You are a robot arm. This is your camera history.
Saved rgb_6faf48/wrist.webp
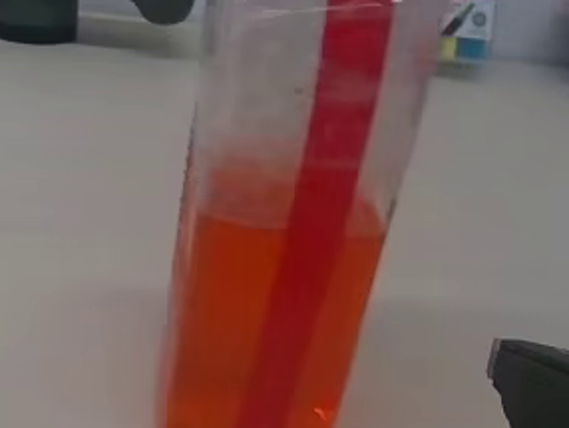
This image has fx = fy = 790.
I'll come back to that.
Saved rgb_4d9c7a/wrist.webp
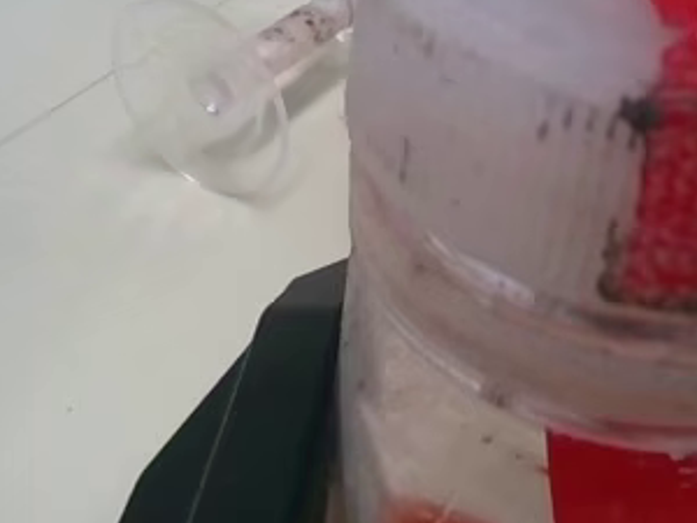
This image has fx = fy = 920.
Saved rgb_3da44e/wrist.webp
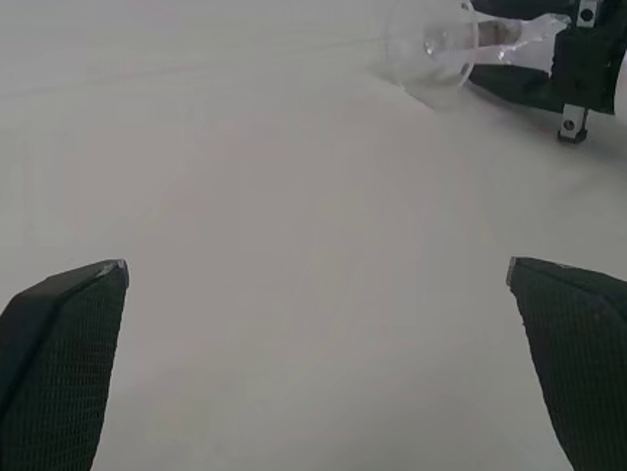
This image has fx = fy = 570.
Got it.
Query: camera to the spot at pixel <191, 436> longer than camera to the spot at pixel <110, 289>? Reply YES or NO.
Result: YES.
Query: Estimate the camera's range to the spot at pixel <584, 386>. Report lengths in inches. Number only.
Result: 3.3
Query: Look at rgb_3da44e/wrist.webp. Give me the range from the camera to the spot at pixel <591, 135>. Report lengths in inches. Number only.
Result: 13.5
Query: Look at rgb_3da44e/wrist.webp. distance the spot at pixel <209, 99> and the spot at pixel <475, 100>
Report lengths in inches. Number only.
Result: 6.5
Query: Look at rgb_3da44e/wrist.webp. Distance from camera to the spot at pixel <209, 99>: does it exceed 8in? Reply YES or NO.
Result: YES.
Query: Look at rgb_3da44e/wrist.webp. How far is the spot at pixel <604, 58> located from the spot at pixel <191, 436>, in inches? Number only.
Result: 10.4
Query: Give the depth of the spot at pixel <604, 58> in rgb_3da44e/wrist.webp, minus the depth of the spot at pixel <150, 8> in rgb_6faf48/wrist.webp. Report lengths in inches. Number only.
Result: -9.0
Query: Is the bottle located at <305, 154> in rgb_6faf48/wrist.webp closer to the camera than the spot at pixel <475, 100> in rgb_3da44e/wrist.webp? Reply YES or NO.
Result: YES.
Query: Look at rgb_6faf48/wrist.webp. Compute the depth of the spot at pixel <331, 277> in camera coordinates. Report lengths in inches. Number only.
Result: 6.5
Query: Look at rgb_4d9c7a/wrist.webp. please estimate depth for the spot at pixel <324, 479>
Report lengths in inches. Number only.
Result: 2.6
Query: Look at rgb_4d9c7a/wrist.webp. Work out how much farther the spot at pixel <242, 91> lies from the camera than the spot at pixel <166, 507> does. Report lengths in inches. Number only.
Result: 10.6
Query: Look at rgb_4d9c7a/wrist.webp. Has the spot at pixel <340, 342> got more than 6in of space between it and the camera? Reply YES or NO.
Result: NO.
